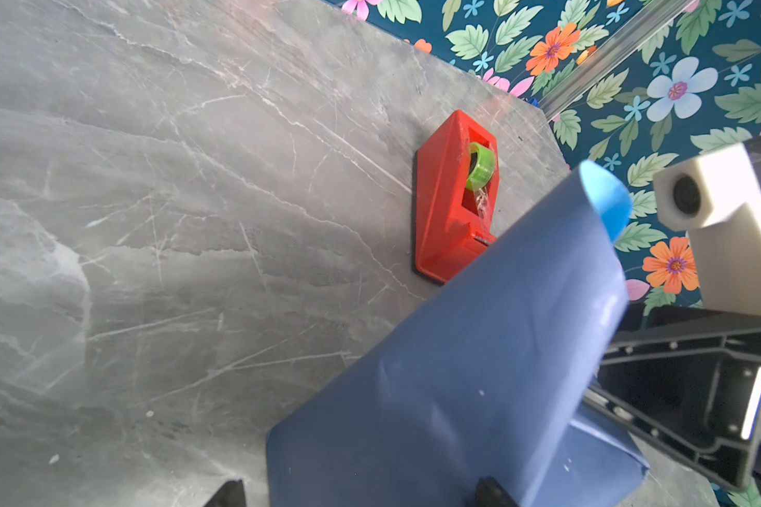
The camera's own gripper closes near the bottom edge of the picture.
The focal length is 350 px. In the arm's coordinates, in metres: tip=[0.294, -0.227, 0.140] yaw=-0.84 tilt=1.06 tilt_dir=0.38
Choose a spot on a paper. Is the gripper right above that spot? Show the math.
Paper: at (424, 444)
Going straight down, the gripper lands at: (236, 501)
Error right in the picture ≈ 0.017 m
Error up in the picture ≈ 0.013 m
Picture right, in the arm's axes = (cos(yaw), sin(yaw)) = (cos(-0.84), sin(-0.84)) = (0.667, -0.745)
Picture up, in the arm's axes = (-sin(yaw), cos(yaw)) = (0.745, 0.667)
Move = error right × picture right + error up × picture up = 0.017 × (0.667, -0.745) + 0.013 × (0.745, 0.667) = (0.021, -0.004) m
Target = tip + move = (0.294, -0.227) + (0.021, -0.004) = (0.315, -0.231) m
Length of the move = √(0.021² + (-0.004)²) = 0.021 m
Lined up (within 0.02 m)? 0.021 ≥ 0.02, so no
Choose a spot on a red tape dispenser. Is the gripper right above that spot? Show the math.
Red tape dispenser: at (451, 202)
Going straight down, the gripper lands at: (236, 501)
Error right in the picture ≈ 0.138 m
Error up in the picture ≈ 0.220 m
Picture right, in the arm's axes = (cos(yaw), sin(yaw)) = (cos(-0.84), sin(-0.84)) = (0.667, -0.745)
Picture up, in the arm's axes = (-sin(yaw), cos(yaw)) = (0.745, 0.667)
Move = error right × picture right + error up × picture up = 0.138 × (0.667, -0.745) + 0.220 × (0.745, 0.667) = (0.256, 0.044) m
Target = tip + move = (0.294, -0.227) + (0.256, 0.044) = (0.550, -0.183) m
Length of the move = √(0.256² + 0.044²) = 0.260 m
Lined up (within 0.02 m)? 0.260 ≥ 0.02, so no
